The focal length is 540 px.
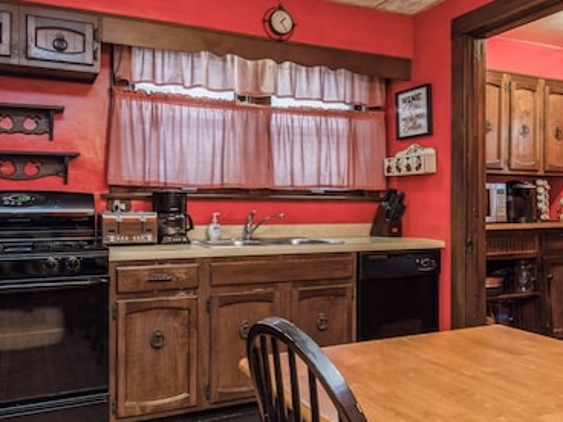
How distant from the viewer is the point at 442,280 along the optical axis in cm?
343

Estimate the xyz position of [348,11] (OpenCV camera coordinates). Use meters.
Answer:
(0.45, -1.35, 3.64)

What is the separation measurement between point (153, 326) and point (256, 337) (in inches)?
71.8

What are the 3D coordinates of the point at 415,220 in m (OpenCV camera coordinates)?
(0.93, 0.07, 3.74)

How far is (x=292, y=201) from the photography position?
145 inches

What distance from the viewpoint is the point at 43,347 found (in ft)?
7.95

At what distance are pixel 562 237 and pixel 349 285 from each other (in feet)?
6.92

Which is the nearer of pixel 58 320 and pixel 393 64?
pixel 58 320

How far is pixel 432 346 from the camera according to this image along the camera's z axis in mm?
1449

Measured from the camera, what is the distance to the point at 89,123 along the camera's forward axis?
10.3 feet

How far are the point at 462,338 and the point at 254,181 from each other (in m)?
2.17

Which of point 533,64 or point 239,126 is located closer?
point 239,126

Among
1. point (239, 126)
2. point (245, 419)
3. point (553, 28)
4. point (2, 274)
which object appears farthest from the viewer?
point (553, 28)

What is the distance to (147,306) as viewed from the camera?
8.67ft

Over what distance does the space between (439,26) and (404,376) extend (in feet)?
9.69

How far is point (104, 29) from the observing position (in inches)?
116

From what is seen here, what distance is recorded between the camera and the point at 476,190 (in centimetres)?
331

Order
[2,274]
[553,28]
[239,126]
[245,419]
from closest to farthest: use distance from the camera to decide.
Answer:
[2,274] < [245,419] < [239,126] < [553,28]

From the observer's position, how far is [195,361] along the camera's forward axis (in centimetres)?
275

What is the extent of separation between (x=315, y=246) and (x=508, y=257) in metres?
1.81

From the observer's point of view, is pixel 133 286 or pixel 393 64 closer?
pixel 133 286

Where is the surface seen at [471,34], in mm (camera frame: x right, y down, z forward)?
(1165, -1080, 3299)

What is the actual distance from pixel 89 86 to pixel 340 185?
1.76 m
